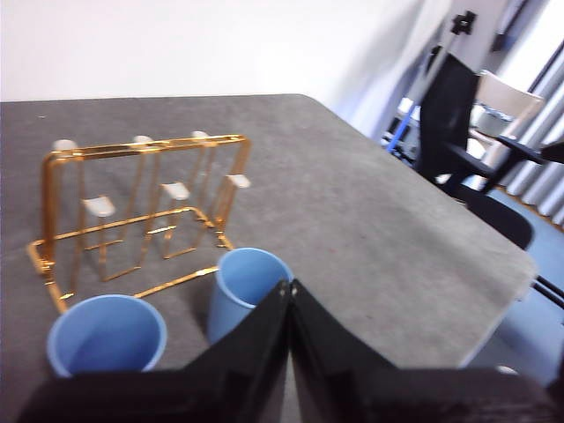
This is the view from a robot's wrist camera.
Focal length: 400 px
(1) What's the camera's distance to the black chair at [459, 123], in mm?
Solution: 1605 mm
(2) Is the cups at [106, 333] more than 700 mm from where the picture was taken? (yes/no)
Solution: no
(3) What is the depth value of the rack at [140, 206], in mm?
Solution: 598 mm
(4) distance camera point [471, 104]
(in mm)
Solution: 1548 mm
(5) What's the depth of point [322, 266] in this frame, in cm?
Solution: 63 cm
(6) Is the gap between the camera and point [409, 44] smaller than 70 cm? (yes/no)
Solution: no
